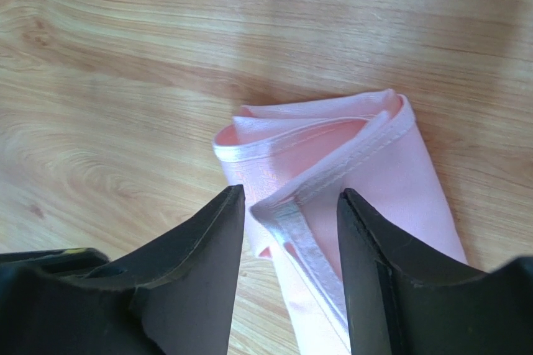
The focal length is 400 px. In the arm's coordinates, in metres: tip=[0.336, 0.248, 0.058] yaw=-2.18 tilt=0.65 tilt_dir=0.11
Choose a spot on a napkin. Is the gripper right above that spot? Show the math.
Napkin: pixel (364, 161)
Where the gripper would land: (288, 196)
Error right in the image ~ 0.024 m
Error up in the image ~ 0.013 m
Image right, in the arm's axes = (cos(yaw), sin(yaw)) = (cos(-2.18), sin(-2.18)) = (-0.572, -0.820)
Image up, in the arm's axes = (-sin(yaw), cos(yaw)) = (0.820, -0.572)
Move = error right * image right + error up * image up = 0.024 * (-0.572, -0.820) + 0.013 * (0.820, -0.572) = (-0.003, -0.027) m
New position = tip + move = (0.336, 0.248) + (-0.003, -0.027) = (0.333, 0.221) m
Distance to move = sqrt((-0.003)**2 + (-0.027)**2) = 0.027 m
Lined up (within 0.02 m)? 0.027 >= 0.02, so no
